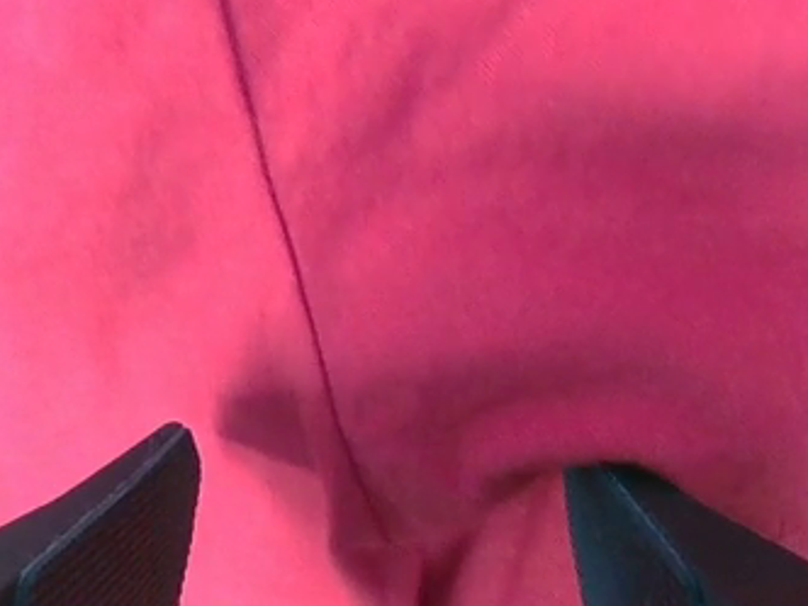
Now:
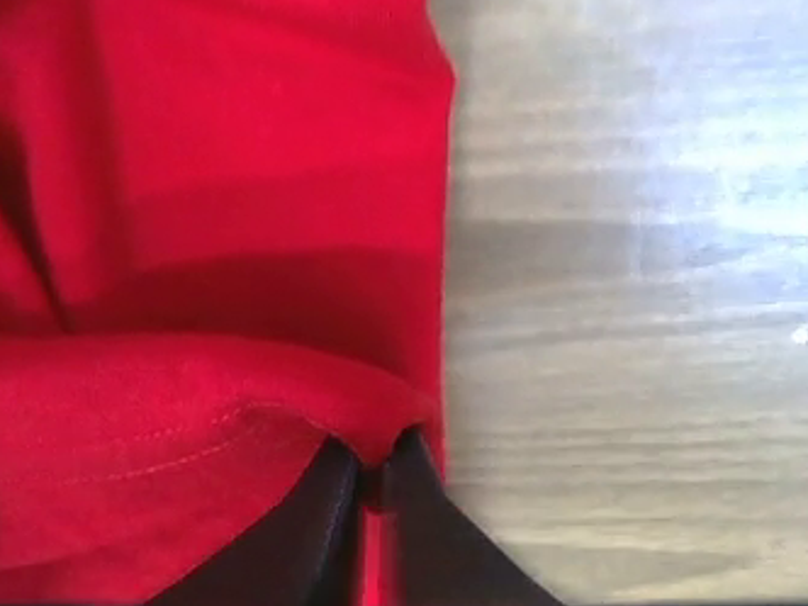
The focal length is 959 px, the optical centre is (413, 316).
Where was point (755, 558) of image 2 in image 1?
out of view
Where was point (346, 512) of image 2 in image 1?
on the gripper
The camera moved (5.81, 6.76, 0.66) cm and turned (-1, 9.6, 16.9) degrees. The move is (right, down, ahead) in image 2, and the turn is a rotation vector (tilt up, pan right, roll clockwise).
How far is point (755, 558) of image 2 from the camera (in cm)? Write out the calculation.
In image 1: out of view, so can't triangulate
Depth by eye ~ 19.5 cm
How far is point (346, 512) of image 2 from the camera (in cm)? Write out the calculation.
In image 1: it moves with the camera, so can't triangulate
Depth by eye ~ 11.7 cm
